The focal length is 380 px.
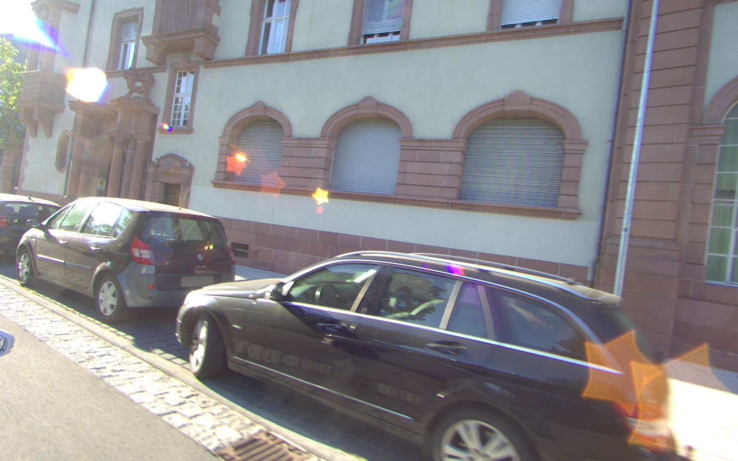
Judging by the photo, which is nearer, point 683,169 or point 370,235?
point 683,169

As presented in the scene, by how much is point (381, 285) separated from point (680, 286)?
713 cm

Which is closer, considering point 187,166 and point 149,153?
point 187,166

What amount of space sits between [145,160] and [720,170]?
17607mm

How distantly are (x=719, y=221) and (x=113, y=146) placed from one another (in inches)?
786

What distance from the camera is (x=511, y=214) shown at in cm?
896

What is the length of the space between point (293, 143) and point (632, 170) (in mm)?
8805

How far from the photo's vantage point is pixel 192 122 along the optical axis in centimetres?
1379

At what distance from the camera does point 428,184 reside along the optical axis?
9.88 m

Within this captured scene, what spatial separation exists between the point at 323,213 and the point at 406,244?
275cm

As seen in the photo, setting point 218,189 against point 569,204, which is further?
point 218,189

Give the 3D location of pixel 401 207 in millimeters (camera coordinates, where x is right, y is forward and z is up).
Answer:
(838, 10198, 869)

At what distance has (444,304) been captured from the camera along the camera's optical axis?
368cm

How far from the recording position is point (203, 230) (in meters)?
6.44

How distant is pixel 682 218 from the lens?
7170 mm

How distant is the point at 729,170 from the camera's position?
7360mm

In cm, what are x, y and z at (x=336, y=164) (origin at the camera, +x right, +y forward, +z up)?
(-103, 1156, 222)

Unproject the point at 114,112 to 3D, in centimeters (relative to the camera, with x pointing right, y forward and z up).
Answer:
(-1033, 1528, 498)

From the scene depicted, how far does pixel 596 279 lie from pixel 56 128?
22382 millimetres

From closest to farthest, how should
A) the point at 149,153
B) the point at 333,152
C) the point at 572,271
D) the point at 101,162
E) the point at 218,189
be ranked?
the point at 572,271
the point at 333,152
the point at 218,189
the point at 149,153
the point at 101,162

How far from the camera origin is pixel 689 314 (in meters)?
6.98

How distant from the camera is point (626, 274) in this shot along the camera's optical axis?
7.38 metres

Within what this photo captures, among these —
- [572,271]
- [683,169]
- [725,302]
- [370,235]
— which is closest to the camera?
[725,302]
